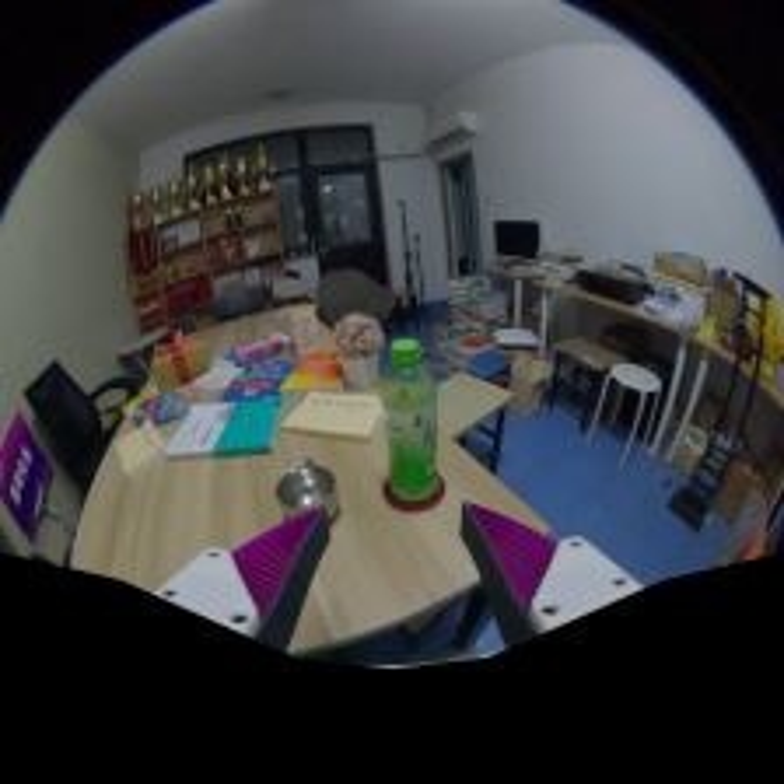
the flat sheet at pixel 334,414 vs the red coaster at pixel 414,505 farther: The flat sheet
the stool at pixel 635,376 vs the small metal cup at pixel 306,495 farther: The stool
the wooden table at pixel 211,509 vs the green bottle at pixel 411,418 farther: The wooden table
